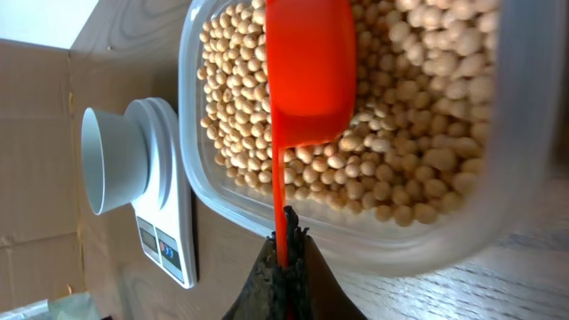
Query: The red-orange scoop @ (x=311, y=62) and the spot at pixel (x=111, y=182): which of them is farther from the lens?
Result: the spot at pixel (x=111, y=182)
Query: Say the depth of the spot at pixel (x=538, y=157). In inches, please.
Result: roughly 2.3 inches
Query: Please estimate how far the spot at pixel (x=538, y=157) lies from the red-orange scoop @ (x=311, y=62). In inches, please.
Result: roughly 2.6 inches
